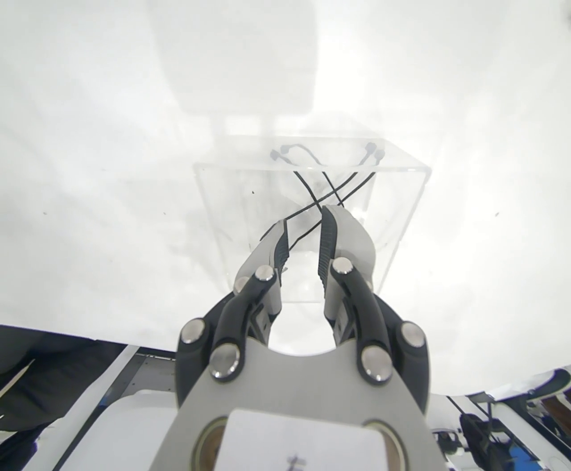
Operator: In this picture, how far from the camera is the spot at pixel 71,246 (millimetres)? No need to be exact.
Robot: 149 millimetres
Operator: I need to know if the spot at pixel 412,173 is closer than 60 millimetres to the camera. Write 1 for yes and 0 for no.
Robot: 0
Operator: Guess how far the spot at pixel 98,419 is from the lens. Use millimetres. No need to be exact.
Robot: 253 millimetres
Operator: How far is it from the spot at pixel 412,173 over to the spot at pixel 463,51 (millimetres)? No need to be exact.
Robot: 58 millimetres
Operator: quick check: the spot at pixel 349,303 or the spot at pixel 437,270 closer to cam?
Robot: The spot at pixel 349,303
Operator: Tell me if the spot at pixel 371,120 is beyond 48 millimetres from the camera. Write 1 for yes and 0 for no.
Robot: 1
